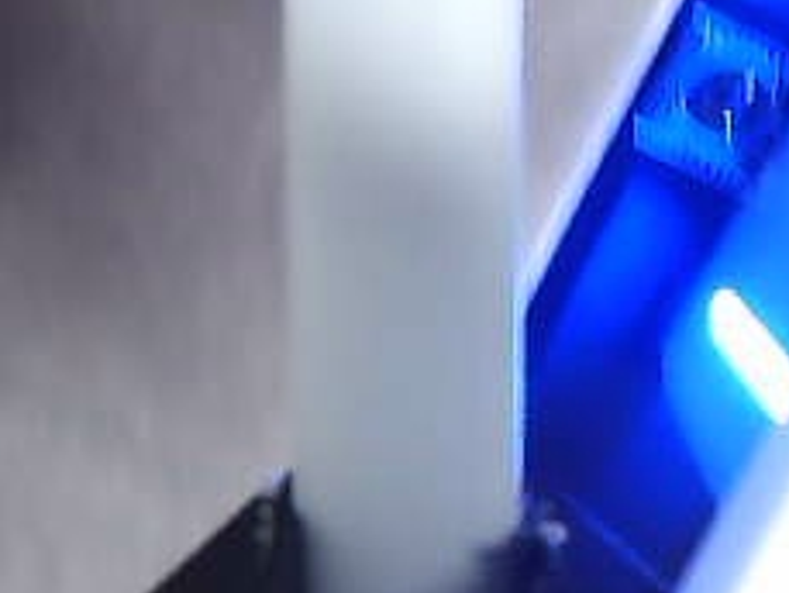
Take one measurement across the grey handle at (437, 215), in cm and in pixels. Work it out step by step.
Real size: about 1.6 cm
Edges: (290, 217), (518, 215)
Size in pixels = sqrt((518 - 290)^2 + (217 - 215)^2) = 228 px
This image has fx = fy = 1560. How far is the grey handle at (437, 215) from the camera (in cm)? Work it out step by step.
Distance from the camera = focal length * real size / size in pixels = 1560 * 1.6 / 228 = 10.9 cm
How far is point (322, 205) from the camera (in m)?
0.112
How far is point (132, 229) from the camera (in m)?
0.224
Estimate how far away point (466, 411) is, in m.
0.113
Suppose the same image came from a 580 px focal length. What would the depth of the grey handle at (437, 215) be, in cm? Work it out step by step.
Distance from the camera = focal length * real size / size in pixels = 580 * 1.6 / 228 = 4.1 cm
